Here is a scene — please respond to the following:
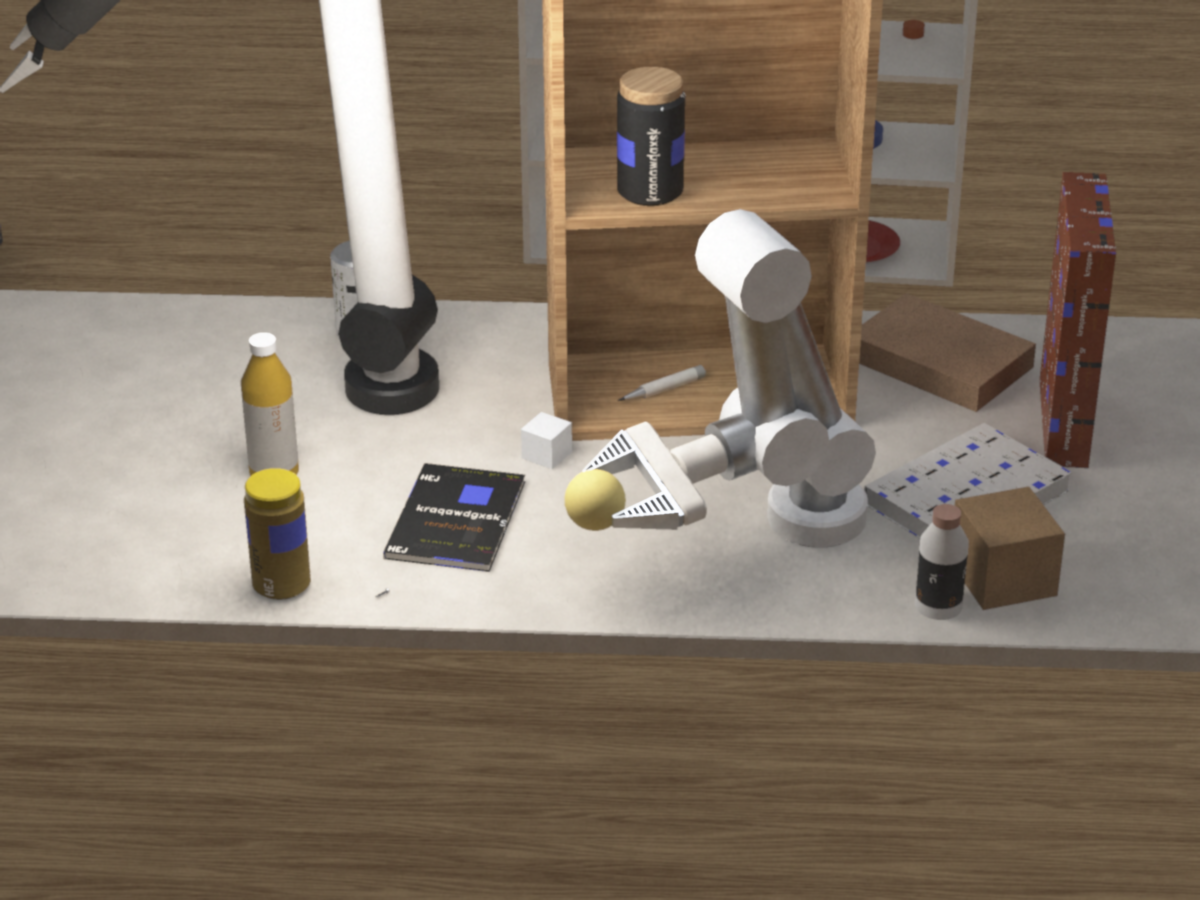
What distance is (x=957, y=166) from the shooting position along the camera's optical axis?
15.702 feet

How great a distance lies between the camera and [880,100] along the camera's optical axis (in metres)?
5.598

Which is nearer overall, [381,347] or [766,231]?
[766,231]

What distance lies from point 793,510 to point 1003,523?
248 millimetres

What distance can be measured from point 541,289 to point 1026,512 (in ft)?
7.355

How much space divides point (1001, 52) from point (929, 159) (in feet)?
3.352

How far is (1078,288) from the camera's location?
2883 mm

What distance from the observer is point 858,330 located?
3.012 metres

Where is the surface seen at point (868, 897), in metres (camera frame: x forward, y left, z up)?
(3.550, -0.375, -0.626)

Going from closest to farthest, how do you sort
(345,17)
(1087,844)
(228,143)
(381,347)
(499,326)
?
(345,17), (381,347), (499,326), (1087,844), (228,143)

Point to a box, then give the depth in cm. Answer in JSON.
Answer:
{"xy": [1076, 318], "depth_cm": 290.5}

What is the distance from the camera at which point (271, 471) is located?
9.103 feet

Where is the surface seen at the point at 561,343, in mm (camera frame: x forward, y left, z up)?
(2990, 45, 125)

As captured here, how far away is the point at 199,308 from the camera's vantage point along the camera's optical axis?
10.921ft

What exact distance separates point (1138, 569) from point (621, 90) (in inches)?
31.22

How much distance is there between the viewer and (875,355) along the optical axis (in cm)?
318.7

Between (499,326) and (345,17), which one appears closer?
(345,17)

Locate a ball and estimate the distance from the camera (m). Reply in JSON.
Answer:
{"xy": [594, 499], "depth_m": 2.722}

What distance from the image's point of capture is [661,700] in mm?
3904
